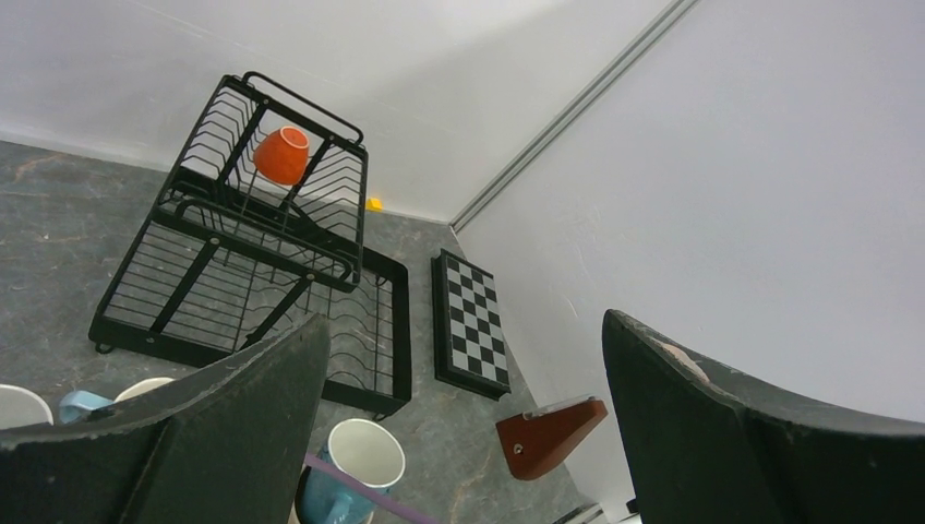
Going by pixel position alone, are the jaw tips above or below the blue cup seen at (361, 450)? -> above
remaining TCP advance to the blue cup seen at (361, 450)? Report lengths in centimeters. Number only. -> 8
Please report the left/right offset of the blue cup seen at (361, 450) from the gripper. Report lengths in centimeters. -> left 11
